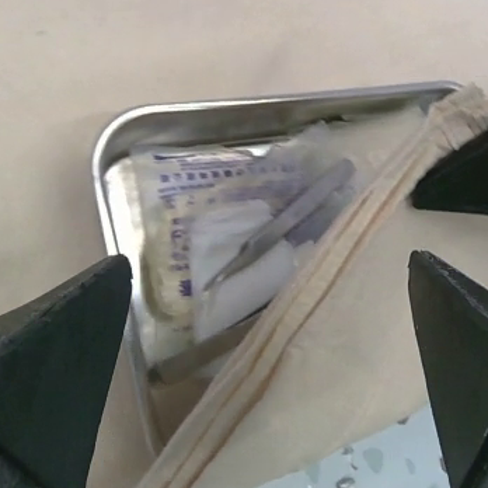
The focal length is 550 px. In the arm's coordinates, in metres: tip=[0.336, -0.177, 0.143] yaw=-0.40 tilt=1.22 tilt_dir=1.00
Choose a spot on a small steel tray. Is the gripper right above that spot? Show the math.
Small steel tray: pixel (243, 121)
Where the gripper would land: (171, 303)
Error right in the picture ≈ 0.027 m
Error up in the picture ≈ 0.091 m
Picture right, in the arm's axes = (cos(yaw), sin(yaw)) = (cos(-0.40), sin(-0.40)) = (0.921, -0.389)
Picture up, in the arm's axes = (-sin(yaw), cos(yaw)) = (0.389, 0.921)
Move = error right · picture right + error up · picture up = 0.027 · (0.921, -0.389) + 0.091 · (0.389, 0.921) = (0.060, 0.073) m
Goal = tip + move = (0.336, -0.177) + (0.060, 0.073) = (0.396, -0.104) m
Distance to move = √(0.060² + 0.073²) = 0.094 m
Lined up (within 0.02 m)? 0.094 ≥ 0.02, so no
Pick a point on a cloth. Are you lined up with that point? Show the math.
Cloth: pixel (324, 373)
Where the gripper would land: (171, 303)
Error right in the picture ≈ 0.048 m
Error up in the picture ≈ -0.030 m
Picture right, in the arm's axes = (cos(yaw), sin(yaw)) = (cos(-0.40), sin(-0.40)) = (0.921, -0.389)
Picture up, in the arm's axes = (-sin(yaw), cos(yaw)) = (0.389, 0.921)
Move = error right · picture right + error up · picture up = 0.048 · (0.921, -0.389) + (-0.030) · (0.389, 0.921) = (0.033, -0.046) m
Goal = tip + move = (0.336, -0.177) + (0.033, -0.046) = (0.369, -0.223) m
Distance to move = √(0.033² + (-0.046)²) = 0.057 m
Lined up (within 0.02 m)? 0.057 ≥ 0.02, so no
